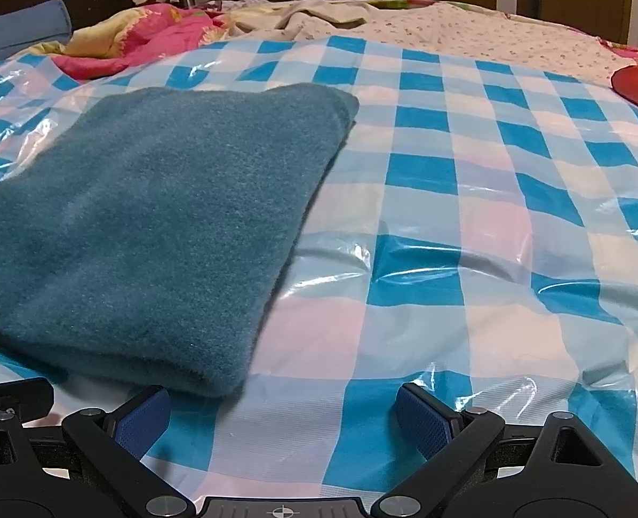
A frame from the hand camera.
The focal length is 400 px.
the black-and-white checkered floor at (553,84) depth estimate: not in the image
can see the sheet: yes
farther one between the spot at (262,69) and the spot at (478,30): the spot at (478,30)
